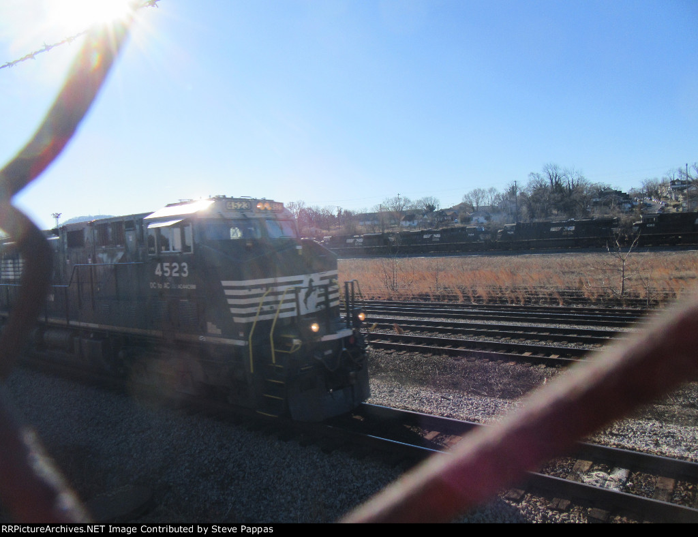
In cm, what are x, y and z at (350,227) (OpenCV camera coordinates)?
(28, -674, 7712)

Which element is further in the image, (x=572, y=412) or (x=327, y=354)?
(x=327, y=354)

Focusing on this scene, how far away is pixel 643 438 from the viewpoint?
6191 millimetres

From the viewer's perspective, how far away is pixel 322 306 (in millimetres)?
7961

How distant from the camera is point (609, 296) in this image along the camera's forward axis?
16609 mm

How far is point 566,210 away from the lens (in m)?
78.4

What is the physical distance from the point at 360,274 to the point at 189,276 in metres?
19.9

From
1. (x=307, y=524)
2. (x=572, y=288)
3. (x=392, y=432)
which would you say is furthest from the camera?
(x=572, y=288)

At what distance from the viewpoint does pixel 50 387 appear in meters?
9.82

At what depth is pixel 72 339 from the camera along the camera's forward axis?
10555 millimetres

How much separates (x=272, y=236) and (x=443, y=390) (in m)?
4.19

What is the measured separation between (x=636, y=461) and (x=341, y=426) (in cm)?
377

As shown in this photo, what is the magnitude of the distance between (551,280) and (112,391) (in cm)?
1832

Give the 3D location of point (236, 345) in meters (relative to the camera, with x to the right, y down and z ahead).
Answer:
(-1.69, 1.16, 7.08)

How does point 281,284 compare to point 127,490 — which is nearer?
point 127,490

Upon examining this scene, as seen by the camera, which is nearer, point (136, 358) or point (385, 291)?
point (136, 358)

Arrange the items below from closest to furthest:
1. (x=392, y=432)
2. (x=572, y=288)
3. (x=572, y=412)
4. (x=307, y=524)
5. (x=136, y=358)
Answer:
(x=572, y=412)
(x=307, y=524)
(x=392, y=432)
(x=136, y=358)
(x=572, y=288)

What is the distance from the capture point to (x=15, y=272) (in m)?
12.6

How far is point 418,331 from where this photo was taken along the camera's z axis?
43.1 feet

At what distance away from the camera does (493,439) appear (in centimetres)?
116

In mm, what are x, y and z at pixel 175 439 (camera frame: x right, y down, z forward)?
(-2551, 2511, 6938)

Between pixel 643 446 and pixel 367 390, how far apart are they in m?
3.82

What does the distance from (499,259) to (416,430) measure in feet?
91.2
